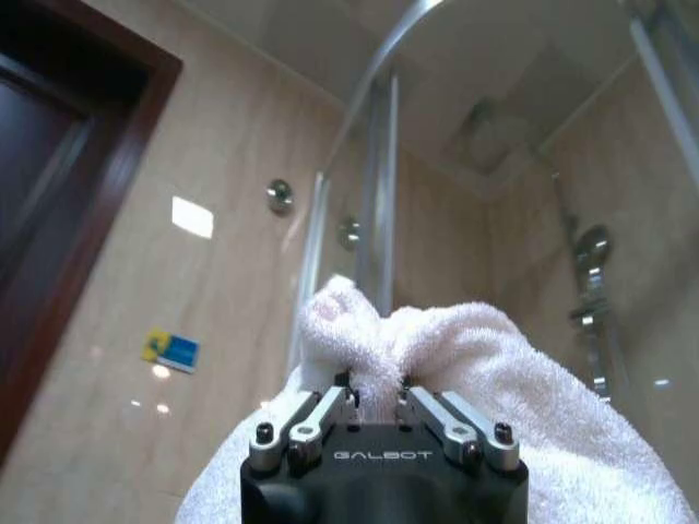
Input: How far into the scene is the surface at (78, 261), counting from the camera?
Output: 94.3 centimetres
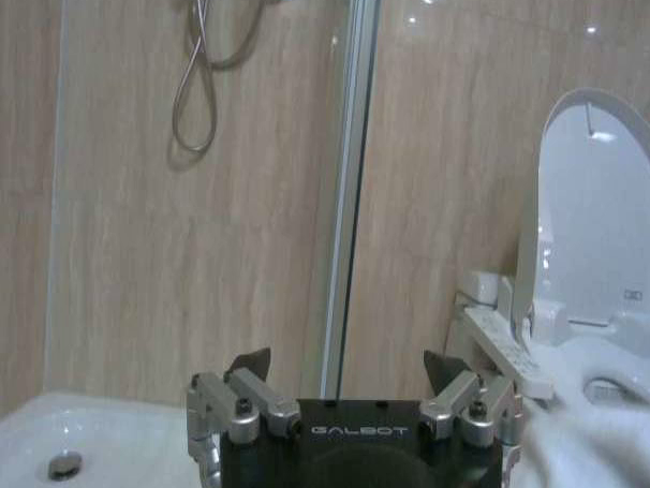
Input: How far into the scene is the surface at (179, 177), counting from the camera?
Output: 104.8 centimetres
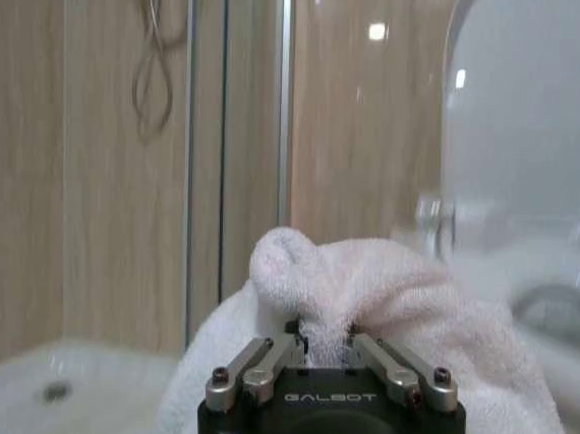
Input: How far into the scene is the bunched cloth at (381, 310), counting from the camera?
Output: 19.9 centimetres
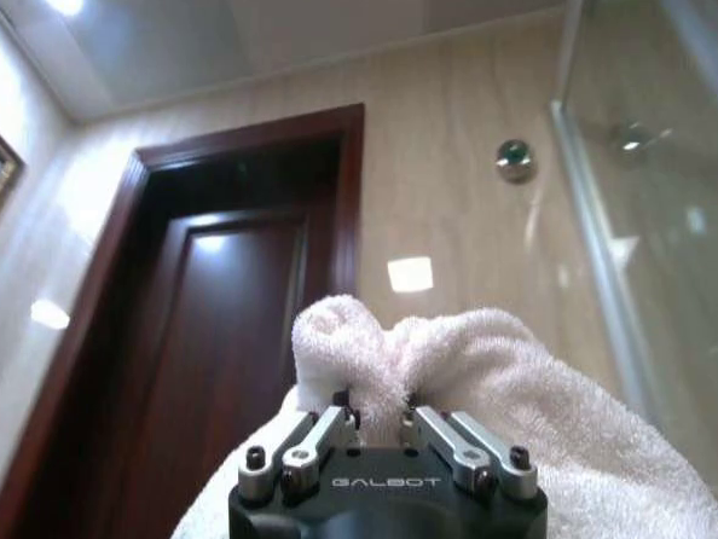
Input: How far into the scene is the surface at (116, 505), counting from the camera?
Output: 82.5 centimetres
